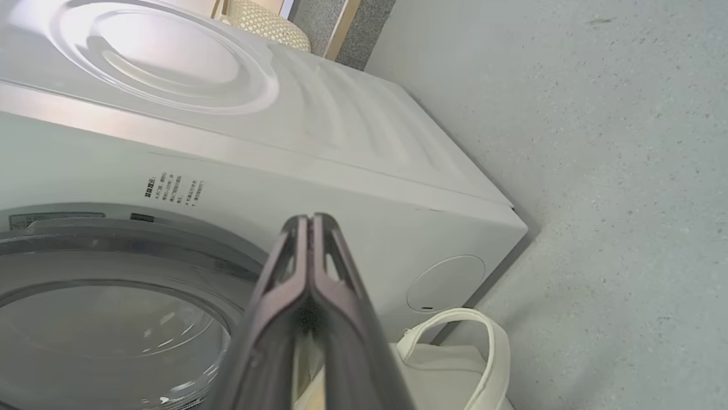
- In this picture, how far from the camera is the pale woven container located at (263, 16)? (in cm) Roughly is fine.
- Estimated at 100cm.
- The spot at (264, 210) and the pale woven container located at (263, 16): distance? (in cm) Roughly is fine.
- The distance is about 75cm.
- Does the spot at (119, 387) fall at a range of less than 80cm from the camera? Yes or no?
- Yes.
